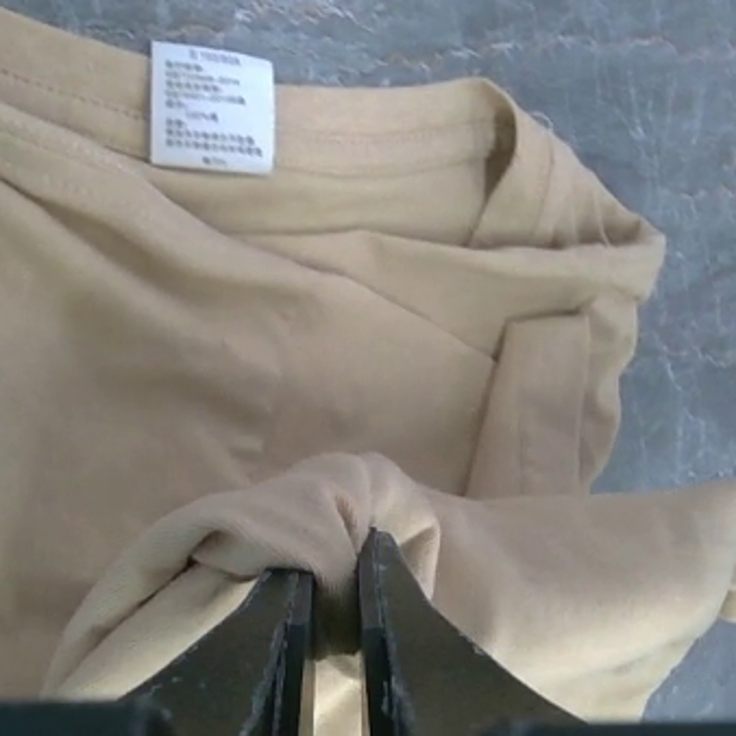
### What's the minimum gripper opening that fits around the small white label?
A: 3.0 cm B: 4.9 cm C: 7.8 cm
A

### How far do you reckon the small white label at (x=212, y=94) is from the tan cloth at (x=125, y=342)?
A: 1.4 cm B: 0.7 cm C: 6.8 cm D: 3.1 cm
C

